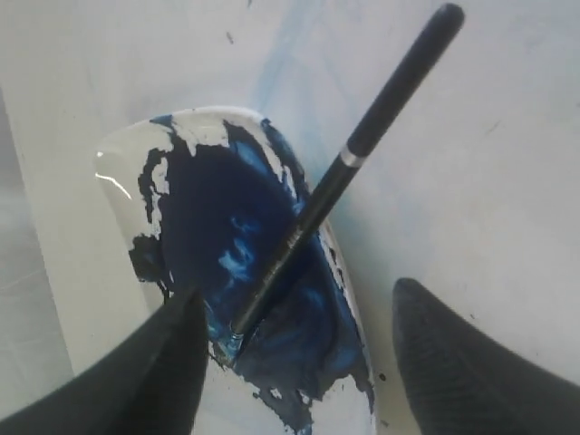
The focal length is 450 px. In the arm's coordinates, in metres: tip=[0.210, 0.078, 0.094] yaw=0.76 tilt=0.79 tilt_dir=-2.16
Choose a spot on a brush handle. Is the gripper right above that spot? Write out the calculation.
Brush handle: at (444, 24)
Spot straight below the gripper: (445, 209)
Offset right in the picture ≈ -0.015 m
Offset up in the picture ≈ 0.067 m
Picture right, in the arm's axes = (cos(yaw), sin(yaw)) = (cos(0.76), sin(0.76)) = (0.725, 0.689)
Picture up, in the arm's axes = (-sin(yaw), cos(yaw)) = (-0.689, 0.725)
Move = offset right × picture right + offset up × picture up = -0.015 × (0.725, 0.689) + 0.067 × (-0.689, 0.725) = (-0.057, 0.038) m
Goal = tip + move = (0.210, 0.078) + (-0.057, 0.038) = (0.153, 0.116) m
Length of the move = √((-0.057)² + 0.038²) = 0.069 m
Lined up (within 0.02 m)? 0.069 ≥ 0.02, so no
